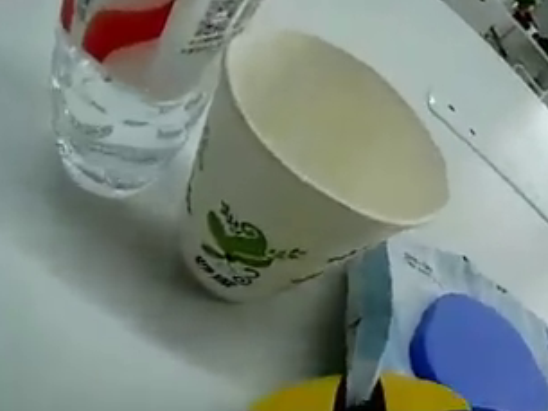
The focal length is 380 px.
Of point [112, 121] and the paper cup at [297, 185], is the latter farther from the camera?
No
Of point [38, 239] and point [69, 404], is the latter farther from the camera?
No
Of point [87, 370] and point [88, 255], is the latter farther from the camera?
Yes
